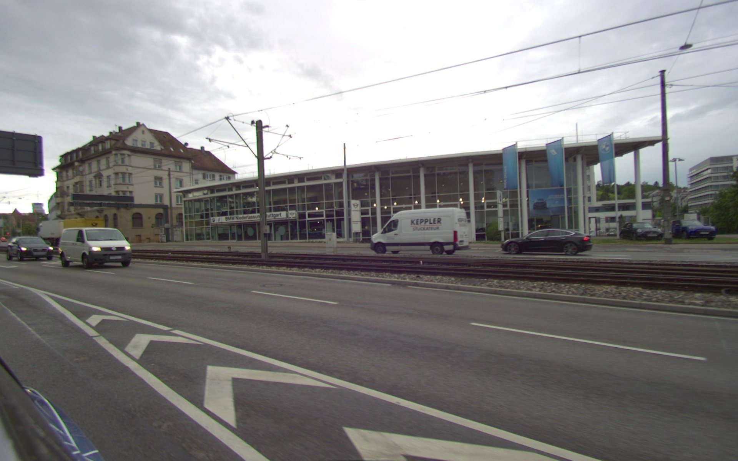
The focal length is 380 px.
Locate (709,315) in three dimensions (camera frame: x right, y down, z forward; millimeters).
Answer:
(6246, 1507, 6910)

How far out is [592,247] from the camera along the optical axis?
64.1ft

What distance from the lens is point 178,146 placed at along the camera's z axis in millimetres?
78807

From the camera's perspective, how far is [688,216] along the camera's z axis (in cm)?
3979

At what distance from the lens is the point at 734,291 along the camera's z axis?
27.8ft

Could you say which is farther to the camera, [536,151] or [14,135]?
[536,151]

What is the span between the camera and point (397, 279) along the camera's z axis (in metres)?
11.6

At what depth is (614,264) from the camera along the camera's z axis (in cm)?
1310

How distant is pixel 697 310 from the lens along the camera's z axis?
7155mm

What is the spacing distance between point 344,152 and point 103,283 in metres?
32.2

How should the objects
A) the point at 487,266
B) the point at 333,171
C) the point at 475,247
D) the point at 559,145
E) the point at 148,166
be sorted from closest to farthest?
the point at 487,266 < the point at 475,247 < the point at 559,145 < the point at 333,171 < the point at 148,166

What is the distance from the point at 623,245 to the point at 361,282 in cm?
2290

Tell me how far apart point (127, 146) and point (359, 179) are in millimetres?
48663

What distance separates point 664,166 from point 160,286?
3010 cm

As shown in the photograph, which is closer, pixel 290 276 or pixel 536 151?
pixel 290 276

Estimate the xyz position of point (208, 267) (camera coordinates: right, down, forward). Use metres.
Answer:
(-6.99, 1.70, 17.26)

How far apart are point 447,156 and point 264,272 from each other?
1157 inches

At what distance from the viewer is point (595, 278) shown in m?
11.0

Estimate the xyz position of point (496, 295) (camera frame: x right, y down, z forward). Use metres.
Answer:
(3.18, 1.54, 9.16)

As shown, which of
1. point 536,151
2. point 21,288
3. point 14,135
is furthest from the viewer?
point 536,151

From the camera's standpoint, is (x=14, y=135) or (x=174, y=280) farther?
(x=14, y=135)

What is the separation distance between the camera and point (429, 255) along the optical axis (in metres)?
19.9

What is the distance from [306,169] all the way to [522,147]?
23.8m
